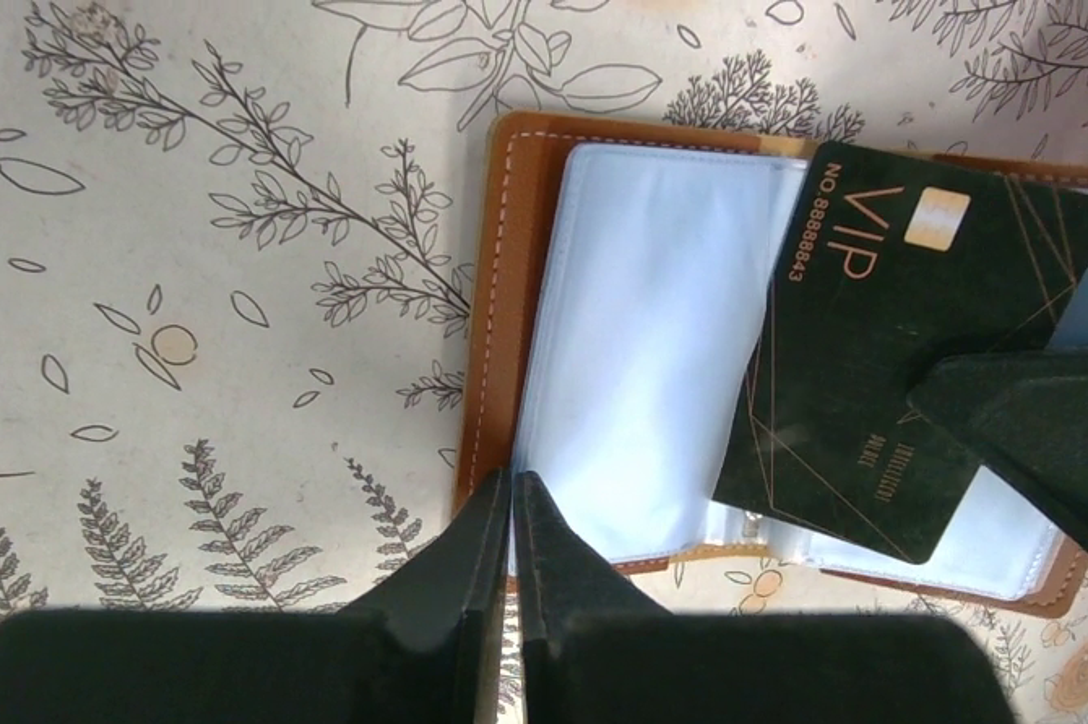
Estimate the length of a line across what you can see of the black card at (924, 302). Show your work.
Actual span ≈ 8.3 cm
Endpoints: (849, 539), (967, 171)
Span in the image = √((967 − 849)² + (539 − 171)²) = 386 px
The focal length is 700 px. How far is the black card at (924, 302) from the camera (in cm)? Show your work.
Distance = focal length × actual span / span in the image = 700 × 8.3 / 386 = 15.1 cm
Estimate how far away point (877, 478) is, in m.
0.156
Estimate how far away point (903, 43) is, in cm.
14.8
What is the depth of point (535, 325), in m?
0.138
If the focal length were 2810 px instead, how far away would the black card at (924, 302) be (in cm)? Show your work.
Distance = focal length × actual span / span in the image = 2810 × 8.3 / 386 = 60.4 cm
